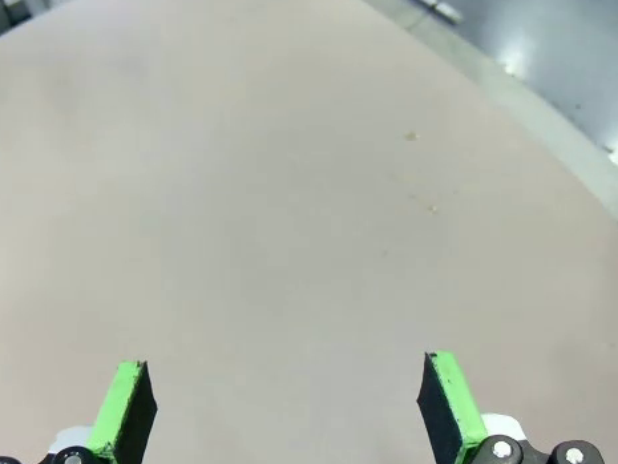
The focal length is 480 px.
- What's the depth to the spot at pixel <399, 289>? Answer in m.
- 0.364 metres
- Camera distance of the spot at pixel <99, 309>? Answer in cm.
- 37.2 centimetres
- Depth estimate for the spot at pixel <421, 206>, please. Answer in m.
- 0.407 metres
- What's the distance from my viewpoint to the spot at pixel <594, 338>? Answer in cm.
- 32.4 centimetres
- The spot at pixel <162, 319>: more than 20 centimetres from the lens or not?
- yep
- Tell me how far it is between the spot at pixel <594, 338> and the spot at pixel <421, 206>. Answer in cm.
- 18.1 centimetres
